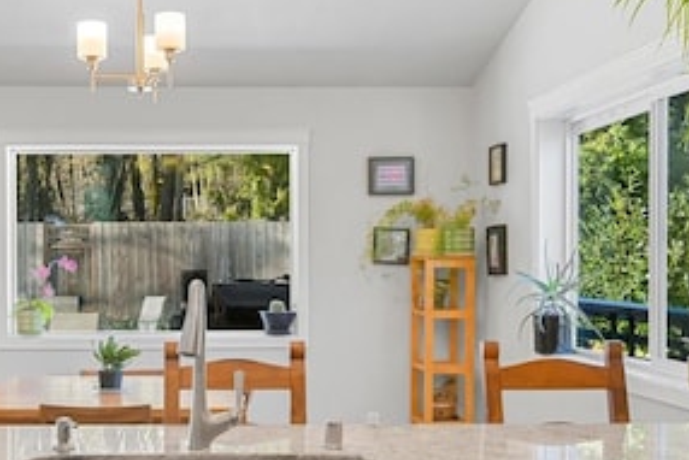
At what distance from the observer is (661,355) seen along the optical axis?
3749mm

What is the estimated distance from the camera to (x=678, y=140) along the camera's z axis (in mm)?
3719

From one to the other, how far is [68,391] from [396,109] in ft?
8.84

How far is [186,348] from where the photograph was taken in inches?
77.7

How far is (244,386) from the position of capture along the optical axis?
2072 millimetres

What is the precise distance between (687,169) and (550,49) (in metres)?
1.03

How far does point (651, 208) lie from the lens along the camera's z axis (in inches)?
152

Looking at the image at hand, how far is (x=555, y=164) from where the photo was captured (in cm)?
460

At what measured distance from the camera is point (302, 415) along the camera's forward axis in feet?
8.50

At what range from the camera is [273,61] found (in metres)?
5.14

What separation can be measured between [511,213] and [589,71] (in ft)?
3.54

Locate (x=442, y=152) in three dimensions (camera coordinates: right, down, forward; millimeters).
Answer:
(532, -430, 5589)

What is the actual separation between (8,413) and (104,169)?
2534 mm

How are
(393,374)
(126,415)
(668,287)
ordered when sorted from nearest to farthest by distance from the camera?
1. (126,415)
2. (668,287)
3. (393,374)

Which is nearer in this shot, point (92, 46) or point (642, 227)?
point (92, 46)

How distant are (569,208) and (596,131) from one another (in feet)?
1.27

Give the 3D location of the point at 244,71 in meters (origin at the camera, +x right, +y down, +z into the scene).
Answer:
(-0.55, -0.86, 5.23)

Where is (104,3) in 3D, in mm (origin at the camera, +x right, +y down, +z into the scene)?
(-1135, -1072, 4477)

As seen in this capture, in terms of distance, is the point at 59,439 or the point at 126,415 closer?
the point at 59,439

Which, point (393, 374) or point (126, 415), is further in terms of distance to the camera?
point (393, 374)

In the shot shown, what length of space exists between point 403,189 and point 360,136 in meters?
0.39

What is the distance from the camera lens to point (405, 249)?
216 inches

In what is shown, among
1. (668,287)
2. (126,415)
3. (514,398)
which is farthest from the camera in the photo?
(514,398)
